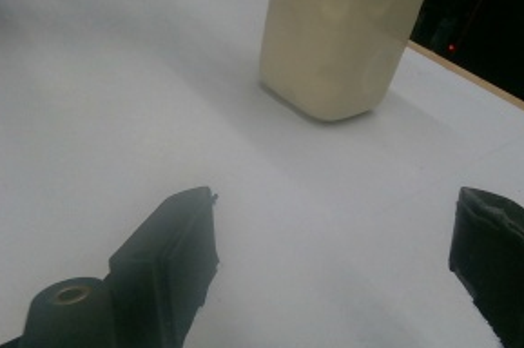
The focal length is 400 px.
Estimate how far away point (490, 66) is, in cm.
167.8
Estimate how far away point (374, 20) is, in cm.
23.1
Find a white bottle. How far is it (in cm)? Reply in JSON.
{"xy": [338, 26], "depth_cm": 22.8}
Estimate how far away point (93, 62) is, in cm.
26.7
